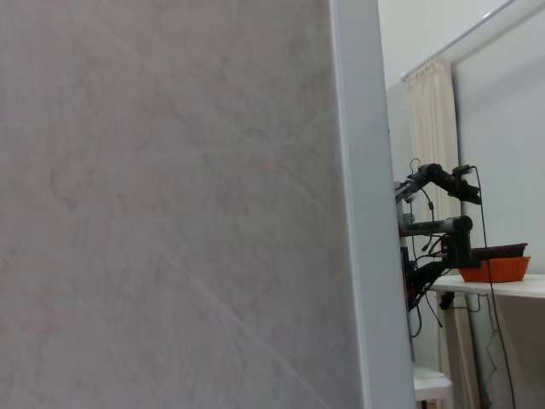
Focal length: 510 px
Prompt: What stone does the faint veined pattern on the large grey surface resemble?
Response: Marble

Prompt: Of the point at (494, 271) and the grey panel at (171, 205), which lies nearer to the camera?
Response: the grey panel

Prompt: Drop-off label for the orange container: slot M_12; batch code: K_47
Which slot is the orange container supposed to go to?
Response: The orange container should go to slot M_12.

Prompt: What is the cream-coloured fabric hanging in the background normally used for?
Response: Covering a window or opening

Prompt: What's the z-distance of point (102, 293) from the camera in centimeters? Round it.
Response: about 52 centimetres

Prompt: Looking at this photo, what's the depth of point (286, 371) in centimeters? Round it.
Response: about 55 centimetres

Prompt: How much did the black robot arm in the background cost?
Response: Can't tell from the photo

